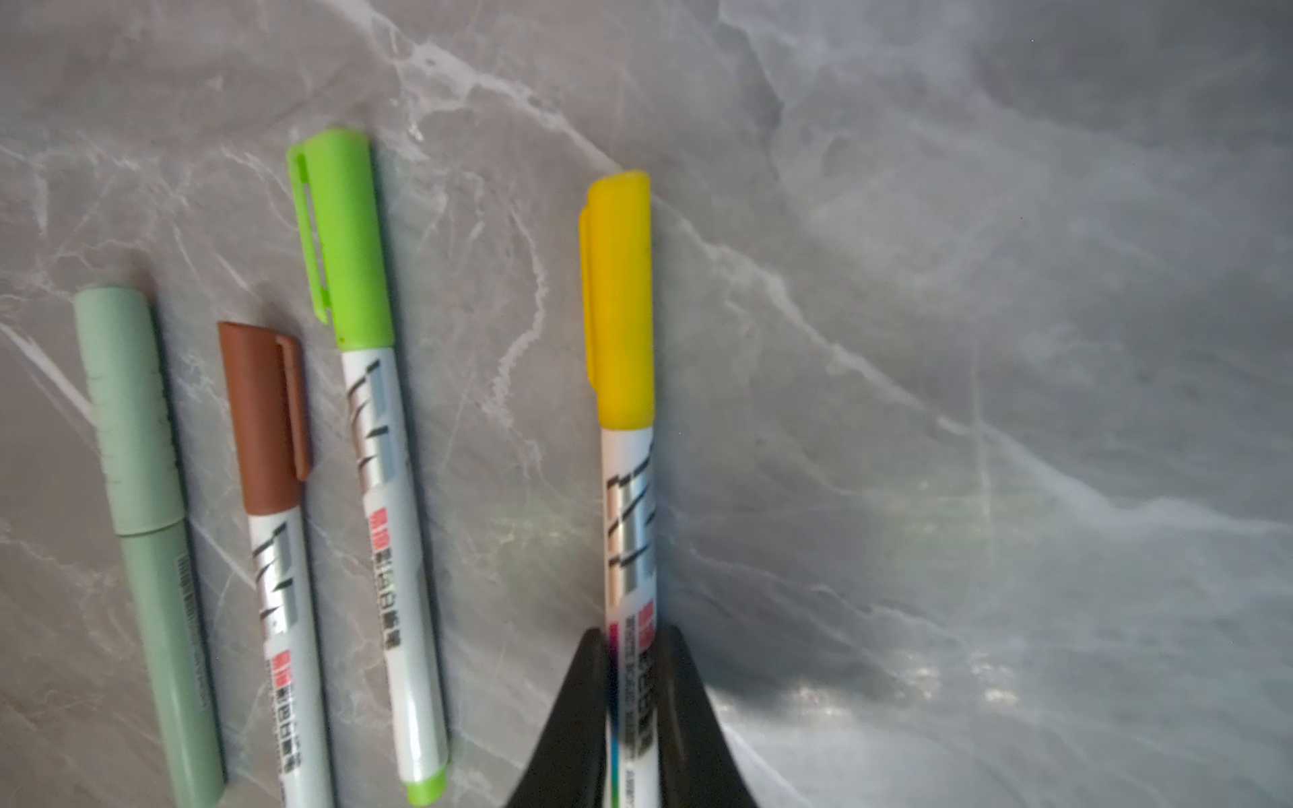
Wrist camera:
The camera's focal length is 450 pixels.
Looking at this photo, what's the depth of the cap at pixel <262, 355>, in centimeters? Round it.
10 cm
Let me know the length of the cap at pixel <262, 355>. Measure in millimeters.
41 mm
